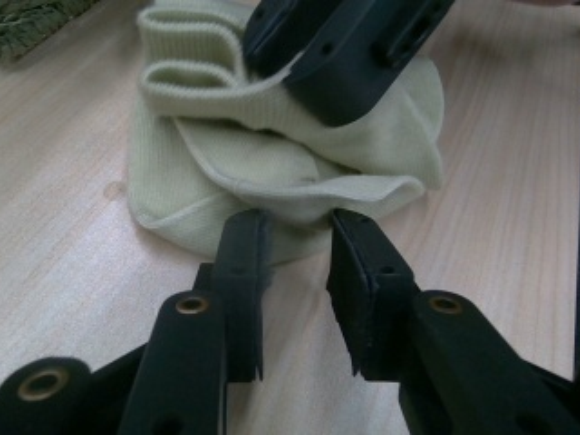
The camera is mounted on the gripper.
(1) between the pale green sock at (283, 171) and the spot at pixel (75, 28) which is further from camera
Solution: The spot at pixel (75, 28)
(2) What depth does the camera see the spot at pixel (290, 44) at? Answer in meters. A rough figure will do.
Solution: About 0.09 m
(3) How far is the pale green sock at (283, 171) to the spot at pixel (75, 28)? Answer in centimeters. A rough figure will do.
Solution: About 10 cm
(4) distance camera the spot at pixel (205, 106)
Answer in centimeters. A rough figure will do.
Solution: About 9 cm
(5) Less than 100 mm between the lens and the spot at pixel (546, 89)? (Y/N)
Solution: N
